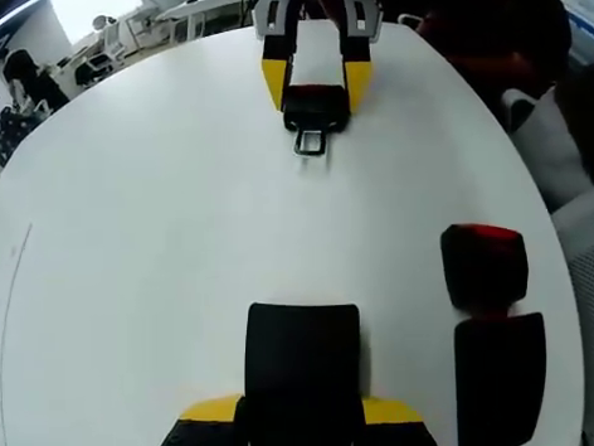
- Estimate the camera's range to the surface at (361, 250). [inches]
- That's 6.0 in.
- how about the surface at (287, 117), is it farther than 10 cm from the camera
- yes
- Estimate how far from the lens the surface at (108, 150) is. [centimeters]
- About 25.1 cm.
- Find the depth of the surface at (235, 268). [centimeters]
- Maybe 15.3 cm.
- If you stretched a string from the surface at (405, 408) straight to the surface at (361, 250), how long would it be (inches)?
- 3.7 in
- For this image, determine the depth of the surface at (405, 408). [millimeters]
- Approximately 72 mm.
